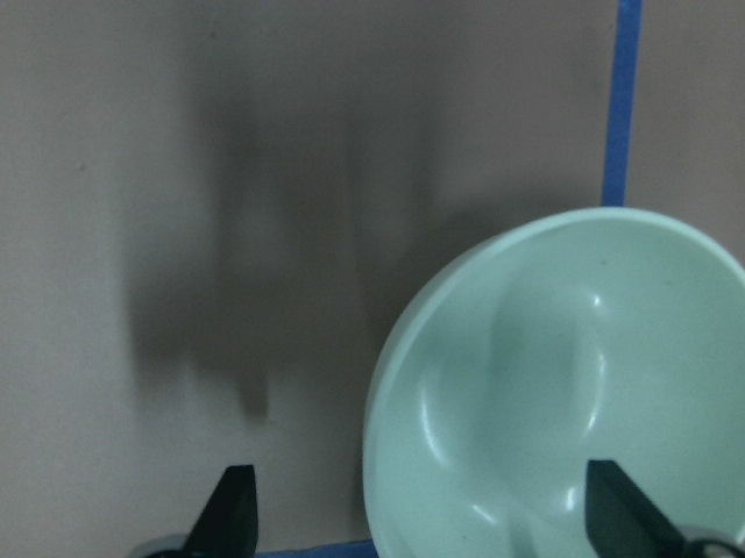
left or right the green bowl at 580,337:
right
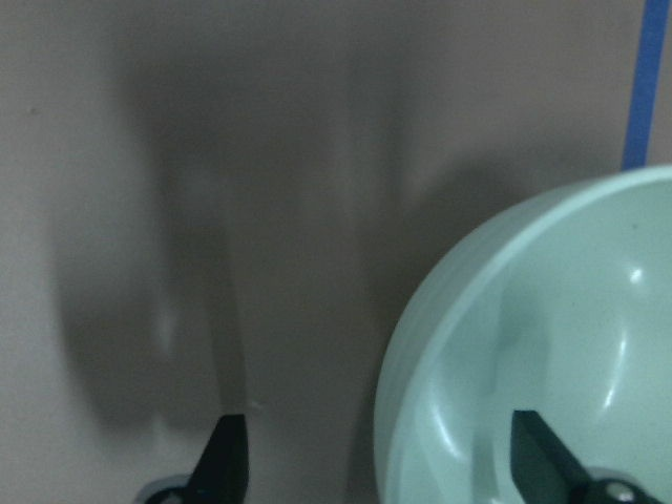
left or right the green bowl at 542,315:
right
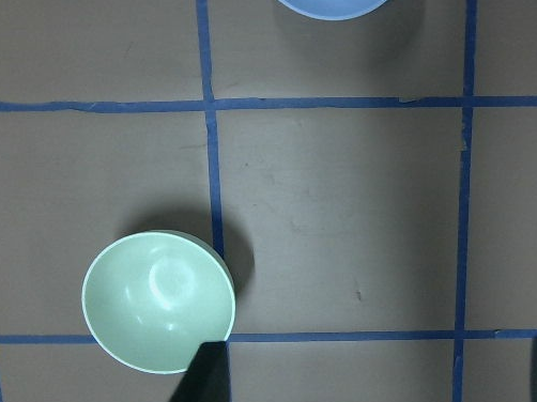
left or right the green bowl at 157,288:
left
